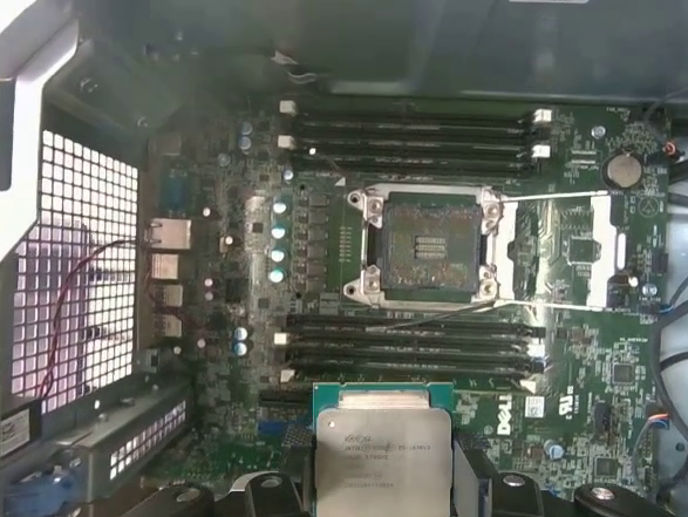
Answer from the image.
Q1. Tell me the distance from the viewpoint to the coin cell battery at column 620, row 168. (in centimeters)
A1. Approximately 27.3 cm

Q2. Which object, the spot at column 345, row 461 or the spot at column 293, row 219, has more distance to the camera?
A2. The spot at column 293, row 219

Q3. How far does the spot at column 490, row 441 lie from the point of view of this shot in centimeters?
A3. Approximately 28.1 cm

